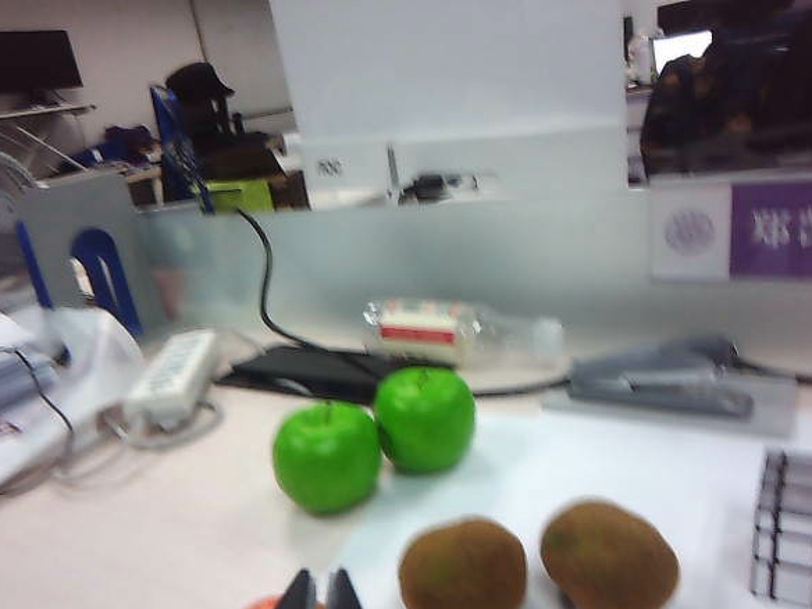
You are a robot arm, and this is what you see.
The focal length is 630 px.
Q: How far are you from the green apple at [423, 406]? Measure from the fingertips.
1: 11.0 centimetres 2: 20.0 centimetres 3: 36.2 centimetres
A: 3
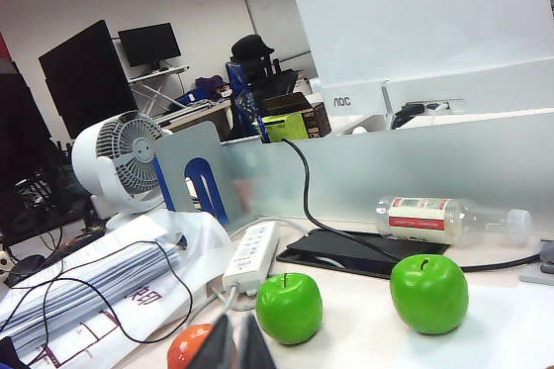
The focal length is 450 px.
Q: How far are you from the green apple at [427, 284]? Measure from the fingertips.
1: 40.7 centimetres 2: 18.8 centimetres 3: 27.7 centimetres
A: 1
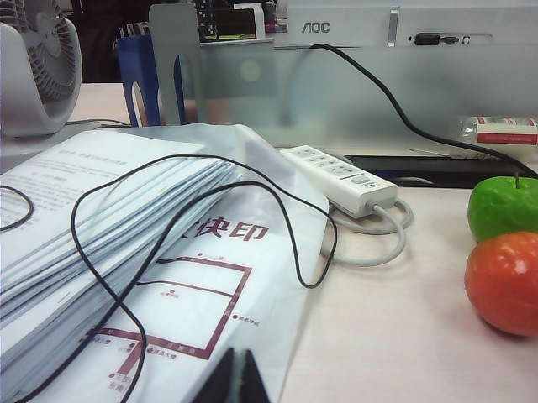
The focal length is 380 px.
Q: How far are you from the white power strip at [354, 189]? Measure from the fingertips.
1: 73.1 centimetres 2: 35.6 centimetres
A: 2
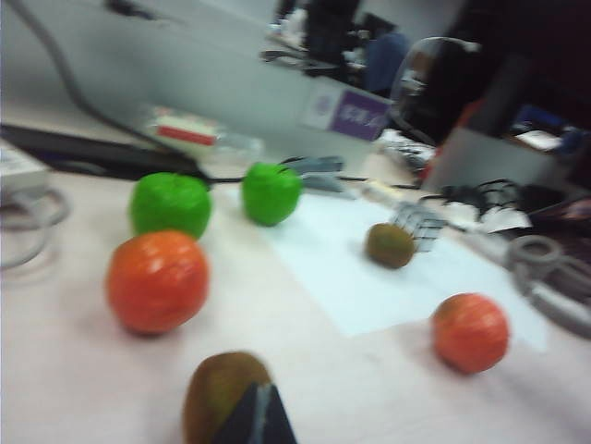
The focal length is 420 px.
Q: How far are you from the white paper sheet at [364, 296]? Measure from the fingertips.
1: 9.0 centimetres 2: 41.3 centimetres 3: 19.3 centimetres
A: 2
